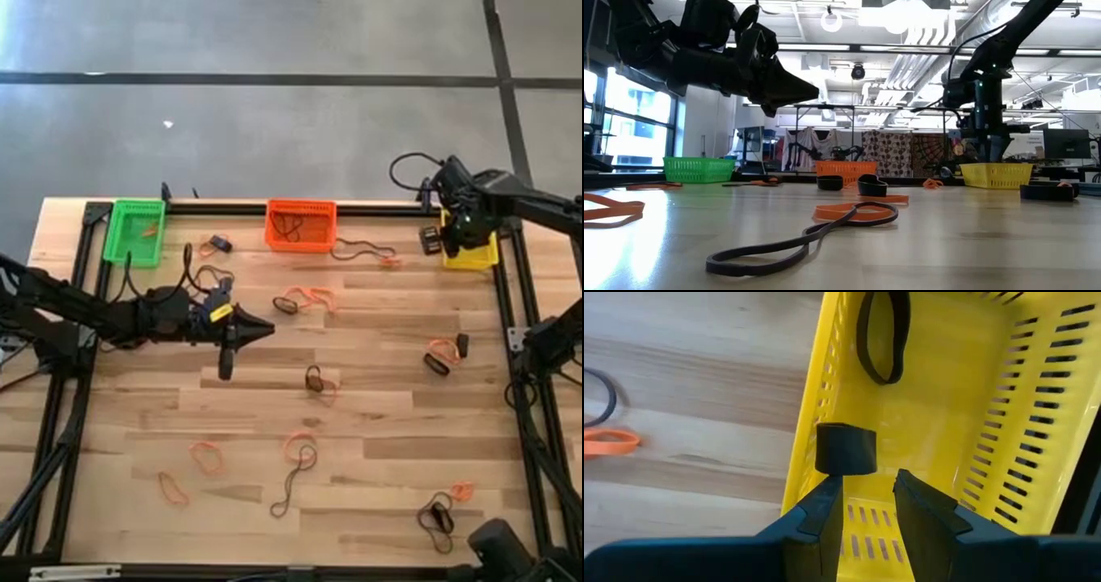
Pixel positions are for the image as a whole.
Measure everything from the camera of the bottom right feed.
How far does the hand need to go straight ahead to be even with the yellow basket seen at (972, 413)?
Still 0.06 m.
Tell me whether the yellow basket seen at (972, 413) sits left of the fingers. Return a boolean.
False
